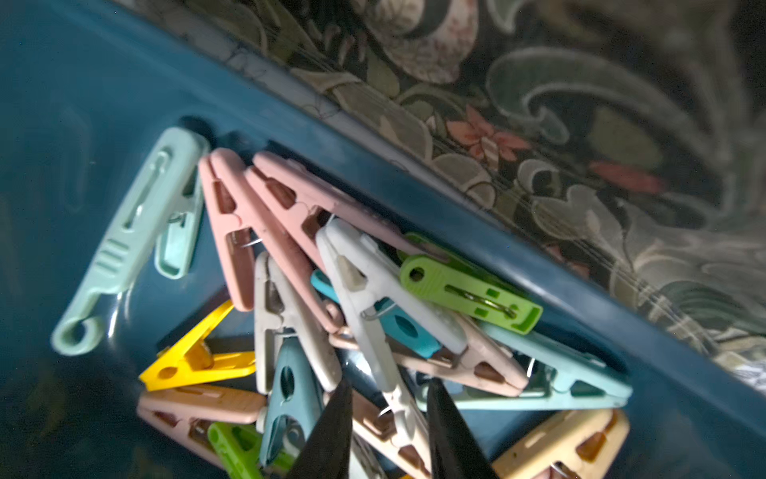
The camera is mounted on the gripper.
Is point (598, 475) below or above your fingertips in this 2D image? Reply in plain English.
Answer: Point (598, 475) appears below the fingertips in the 2D image.
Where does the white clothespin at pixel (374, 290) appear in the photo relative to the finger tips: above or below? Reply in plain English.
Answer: In the photo, the white clothespin at pixel (374, 290) is above the finger tips.
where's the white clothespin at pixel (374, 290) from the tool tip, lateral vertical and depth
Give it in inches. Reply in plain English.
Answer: In gripper coordinates, the offset from the fingertips to the white clothespin at pixel (374, 290) is 0.2 in left, 1.2 in up and 0.7 in forward.
